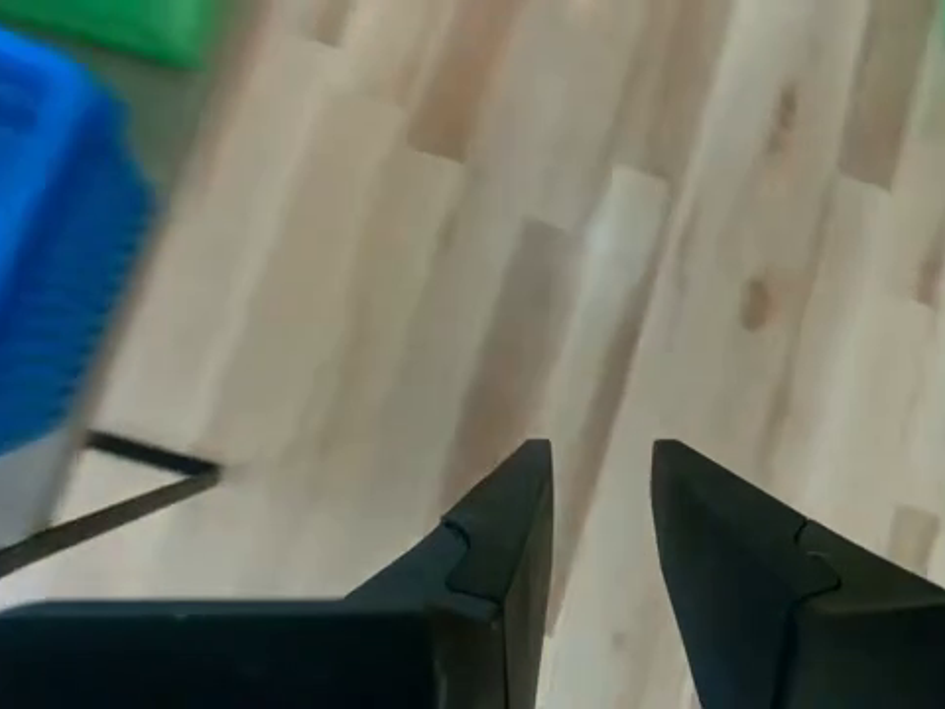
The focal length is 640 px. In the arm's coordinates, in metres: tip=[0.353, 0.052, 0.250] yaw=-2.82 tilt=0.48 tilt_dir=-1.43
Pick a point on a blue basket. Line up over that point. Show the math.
Blue basket: pixel (34, 199)
Where the gripper would land: (531, 448)
Gap right in the picture ~ -0.132 m
Gap up in the picture ~ 0.062 m
Picture right, in the arm's axes = (cos(yaw), sin(yaw)) = (cos(-2.82), sin(-2.82)) = (-0.949, -0.316)
Picture up, in the arm's axes = (-sin(yaw), cos(yaw)) = (0.316, -0.949)
Move = gap right * picture right + gap up * picture up = -0.132 * (-0.949, -0.316) + 0.062 * (0.316, -0.949) = (0.145, -0.017) m
New position = tip + move = (0.353, 0.052) + (0.145, -0.017) = (0.498, 0.035) m
Distance to move = sqrt(0.145**2 + (-0.017)**2) = 0.146 m
Lined up before the move (within 0.02 m)? 0.146 >= 0.02, so no
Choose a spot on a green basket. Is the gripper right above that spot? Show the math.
Green basket: pixel (158, 28)
Where the gripper would land: (531, 448)
Gap right in the picture ~ -0.203 m
Gap up in the picture ~ 0.223 m
Picture right, in the arm's axes = (cos(yaw), sin(yaw)) = (cos(-2.82), sin(-2.82)) = (-0.949, -0.316)
Picture up, in the arm's axes = (-sin(yaw), cos(yaw)) = (0.316, -0.949)
Move = gap right * picture right + gap up * picture up = -0.203 * (-0.949, -0.316) + 0.223 * (0.316, -0.949) = (0.263, -0.147) m
New position = tip + move = (0.353, 0.052) + (0.263, -0.147) = (0.616, -0.095) m
Distance to move = sqrt(0.263**2 + (-0.147)**2) = 0.301 m
Lined up (within 0.02 m)? 0.301 >= 0.02, so no
